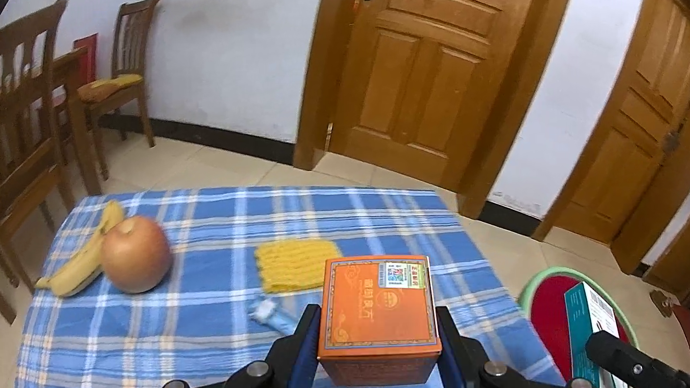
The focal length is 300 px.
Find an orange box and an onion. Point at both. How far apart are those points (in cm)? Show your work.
Orange box: at (377, 319), depth ≈ 10.2 cm
Onion: at (134, 249), depth ≈ 18.1 cm
Difference across the image ≈ 20.3 cm
Depth difference = 18.1 - 10.2 = 7.9 cm
Distance = sqrt(difference across the image^2 + depth difference^2) = sqrt(20.3^2 + 7.9^2) = 21.8 cm
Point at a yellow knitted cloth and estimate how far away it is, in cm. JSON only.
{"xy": [289, 264], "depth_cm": 27.2}
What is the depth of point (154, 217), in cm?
27.6
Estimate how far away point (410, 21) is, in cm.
112.3
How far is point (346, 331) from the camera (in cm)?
9.8
